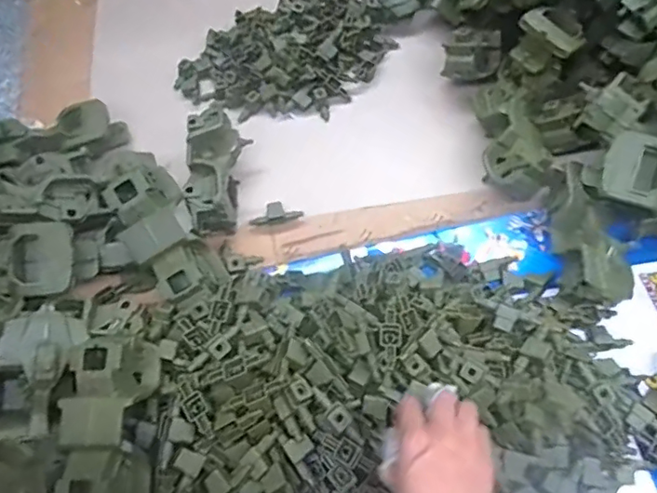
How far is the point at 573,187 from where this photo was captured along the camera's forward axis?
64.0 cm

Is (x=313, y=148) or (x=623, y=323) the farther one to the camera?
(x=313, y=148)

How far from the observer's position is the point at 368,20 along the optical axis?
2.844 ft

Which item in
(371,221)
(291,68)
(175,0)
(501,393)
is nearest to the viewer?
(501,393)

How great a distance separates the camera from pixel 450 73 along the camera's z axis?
799mm

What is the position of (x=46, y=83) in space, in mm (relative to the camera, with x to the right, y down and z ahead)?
(-450, -260, 867)

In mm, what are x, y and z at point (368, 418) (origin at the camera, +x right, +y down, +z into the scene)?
(39, 168, 532)

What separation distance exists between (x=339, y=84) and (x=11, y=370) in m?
0.567

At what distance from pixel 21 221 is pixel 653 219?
2.322 ft

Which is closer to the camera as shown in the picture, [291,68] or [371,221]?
[371,221]

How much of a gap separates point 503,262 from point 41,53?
0.813 m

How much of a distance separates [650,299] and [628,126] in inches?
7.98

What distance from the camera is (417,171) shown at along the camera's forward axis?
0.957 meters

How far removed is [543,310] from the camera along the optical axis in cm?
61.6

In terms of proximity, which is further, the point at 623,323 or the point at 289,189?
the point at 289,189

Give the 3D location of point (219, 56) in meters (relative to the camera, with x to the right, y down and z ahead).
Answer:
(-0.173, -0.301, 0.863)

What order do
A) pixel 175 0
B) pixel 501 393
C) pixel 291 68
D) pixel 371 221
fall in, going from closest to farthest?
1. pixel 501 393
2. pixel 371 221
3. pixel 291 68
4. pixel 175 0

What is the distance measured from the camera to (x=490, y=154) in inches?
27.22

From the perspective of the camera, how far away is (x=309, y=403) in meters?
0.512

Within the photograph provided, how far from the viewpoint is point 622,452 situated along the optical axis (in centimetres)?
53.2

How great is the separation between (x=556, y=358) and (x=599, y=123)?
0.280 meters

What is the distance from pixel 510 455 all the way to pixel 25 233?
21.46 inches

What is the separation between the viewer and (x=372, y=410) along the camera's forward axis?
532mm
